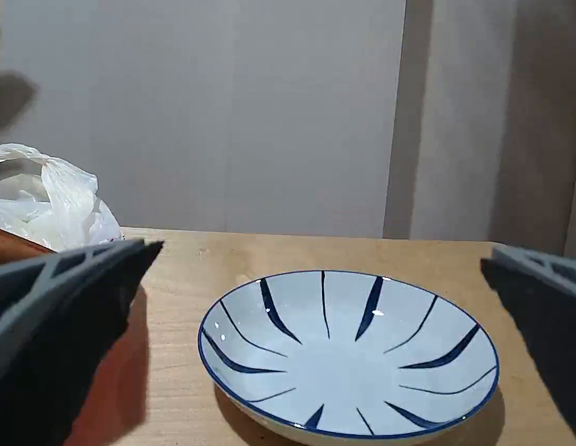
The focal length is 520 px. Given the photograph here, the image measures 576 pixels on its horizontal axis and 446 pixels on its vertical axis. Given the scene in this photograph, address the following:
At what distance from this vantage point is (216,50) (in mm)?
1624

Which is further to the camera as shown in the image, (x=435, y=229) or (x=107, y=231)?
(x=435, y=229)

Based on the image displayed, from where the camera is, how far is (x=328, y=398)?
0.359 m

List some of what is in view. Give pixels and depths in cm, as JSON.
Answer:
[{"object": "plate", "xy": [346, 363], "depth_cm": 39.7}]

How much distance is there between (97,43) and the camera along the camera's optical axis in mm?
1595

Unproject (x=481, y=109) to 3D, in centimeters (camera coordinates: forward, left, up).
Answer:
(181.0, -71.5, 39.9)

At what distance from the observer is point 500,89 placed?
1.793 metres

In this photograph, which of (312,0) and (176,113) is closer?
(312,0)

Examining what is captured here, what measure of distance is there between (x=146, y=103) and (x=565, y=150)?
159.4 centimetres

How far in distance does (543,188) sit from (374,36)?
97.3cm

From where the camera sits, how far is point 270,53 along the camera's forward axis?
1.519 meters

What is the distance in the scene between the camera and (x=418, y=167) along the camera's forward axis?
6.090ft

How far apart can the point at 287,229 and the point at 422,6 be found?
90.5cm

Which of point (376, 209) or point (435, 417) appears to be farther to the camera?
point (376, 209)

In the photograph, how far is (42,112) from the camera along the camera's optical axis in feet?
5.465

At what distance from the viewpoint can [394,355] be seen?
0.410 meters

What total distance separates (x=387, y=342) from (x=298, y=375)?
8.5 cm

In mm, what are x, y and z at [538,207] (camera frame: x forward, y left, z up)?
(1977, -990, 36)
